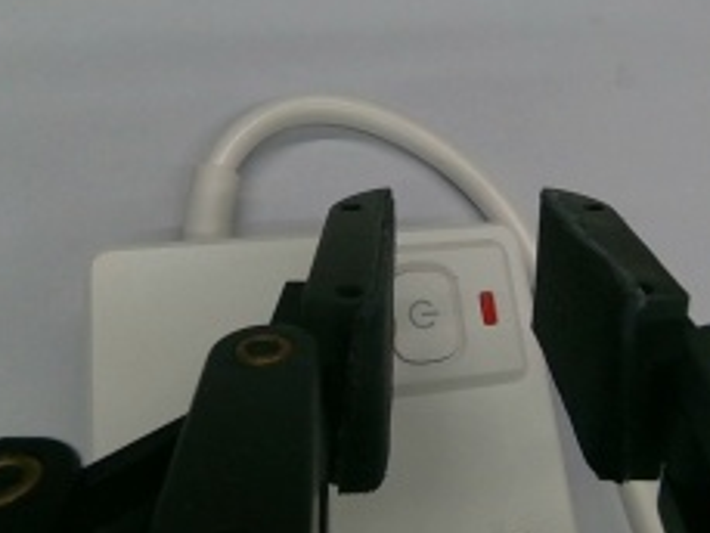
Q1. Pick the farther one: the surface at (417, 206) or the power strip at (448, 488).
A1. The surface at (417, 206).

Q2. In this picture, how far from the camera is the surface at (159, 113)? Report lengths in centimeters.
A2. Approx. 16.1 cm.

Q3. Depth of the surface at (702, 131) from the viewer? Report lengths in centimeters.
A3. Approx. 18.5 cm.

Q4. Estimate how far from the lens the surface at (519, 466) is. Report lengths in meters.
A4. Approx. 0.127 m.

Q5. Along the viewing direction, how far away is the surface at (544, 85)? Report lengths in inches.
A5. Approx. 7.1 in.

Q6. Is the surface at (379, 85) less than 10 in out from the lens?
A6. Yes.

